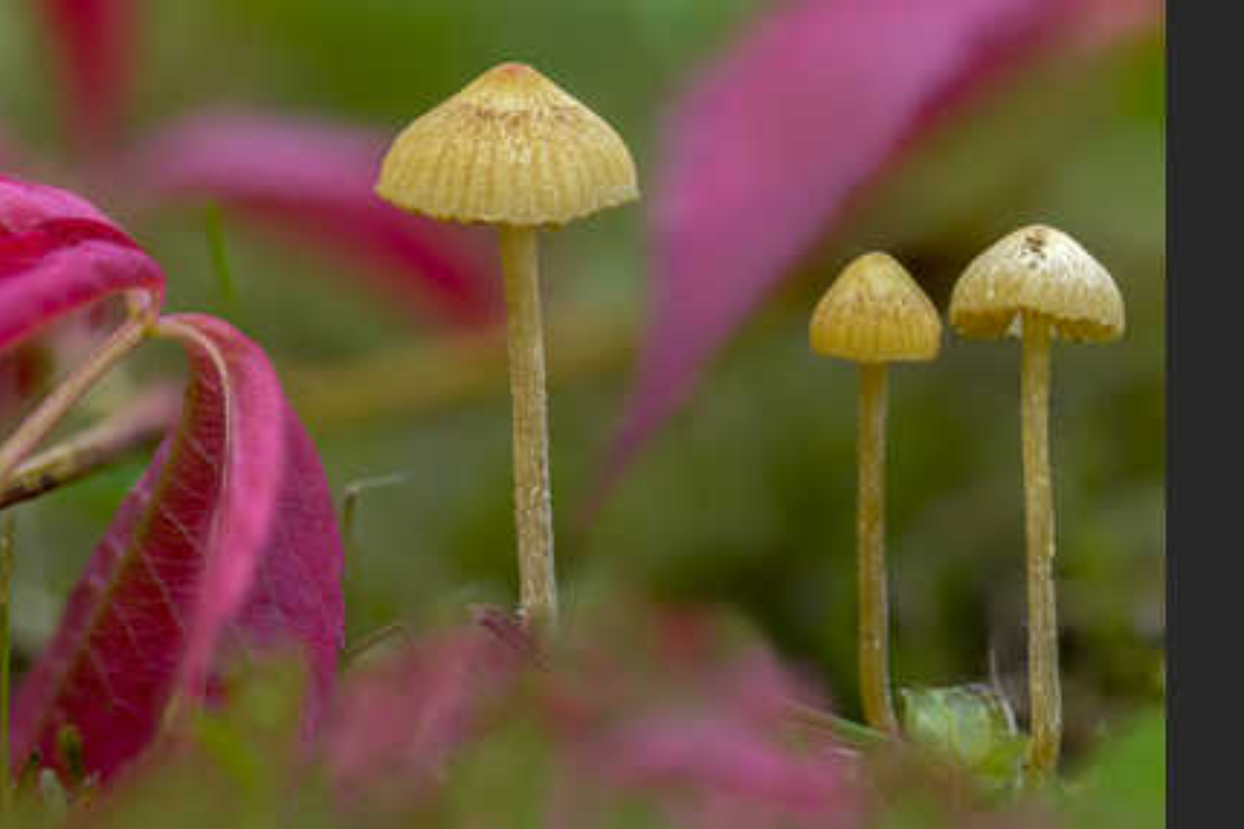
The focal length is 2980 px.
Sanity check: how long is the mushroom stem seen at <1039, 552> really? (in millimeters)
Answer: 41
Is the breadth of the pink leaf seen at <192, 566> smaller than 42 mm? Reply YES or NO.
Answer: YES
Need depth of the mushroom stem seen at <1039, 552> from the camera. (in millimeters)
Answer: 265
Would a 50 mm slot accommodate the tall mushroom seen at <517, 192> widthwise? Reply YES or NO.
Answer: YES
